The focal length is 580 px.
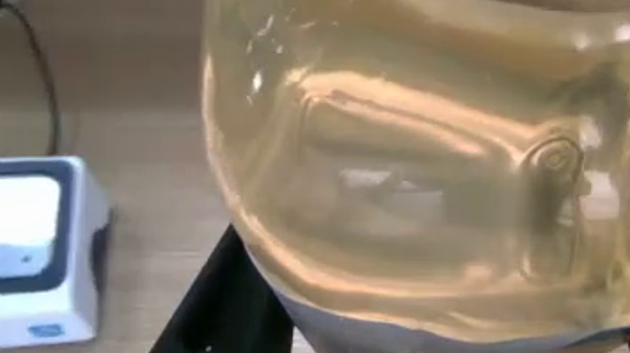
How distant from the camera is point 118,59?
549 millimetres

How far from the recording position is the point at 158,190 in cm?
49.0

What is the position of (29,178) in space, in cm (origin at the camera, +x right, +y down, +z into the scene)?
(-18.9, 0.2, 41.8)

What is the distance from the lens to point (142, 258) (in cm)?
46.0

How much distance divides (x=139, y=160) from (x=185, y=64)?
10.6 centimetres

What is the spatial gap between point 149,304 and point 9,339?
0.088m

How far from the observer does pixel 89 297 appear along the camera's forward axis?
1.352ft

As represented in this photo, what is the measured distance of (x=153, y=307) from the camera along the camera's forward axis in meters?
0.441

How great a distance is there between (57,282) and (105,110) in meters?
0.184

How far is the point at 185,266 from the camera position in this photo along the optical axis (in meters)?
0.458

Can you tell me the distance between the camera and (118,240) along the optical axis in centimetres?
46.6

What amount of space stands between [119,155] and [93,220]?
0.289 feet

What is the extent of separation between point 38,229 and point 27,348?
0.087 meters

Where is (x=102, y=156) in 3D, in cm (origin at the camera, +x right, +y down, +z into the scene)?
(-17.0, -1.5, 50.1)

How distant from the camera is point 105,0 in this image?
57.9 cm

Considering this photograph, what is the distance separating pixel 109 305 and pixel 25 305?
0.066 m

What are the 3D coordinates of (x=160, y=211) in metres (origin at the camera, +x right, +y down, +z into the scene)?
(-0.120, 0.029, 0.480)

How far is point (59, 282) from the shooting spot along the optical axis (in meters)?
0.386
